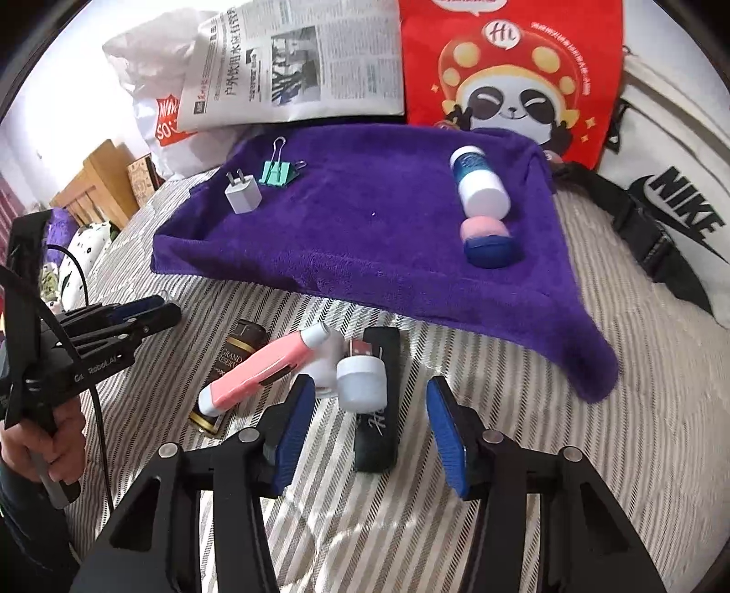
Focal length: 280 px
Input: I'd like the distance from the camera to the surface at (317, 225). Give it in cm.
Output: About 22.1 cm.
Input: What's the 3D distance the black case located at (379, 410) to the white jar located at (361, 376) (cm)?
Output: About 2.3 cm.
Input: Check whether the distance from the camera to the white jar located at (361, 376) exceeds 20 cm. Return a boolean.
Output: False
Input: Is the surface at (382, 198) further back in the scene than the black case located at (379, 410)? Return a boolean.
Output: True
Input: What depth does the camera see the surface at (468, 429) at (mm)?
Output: About 77 mm.
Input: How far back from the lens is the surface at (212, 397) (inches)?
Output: About 5.0 in.
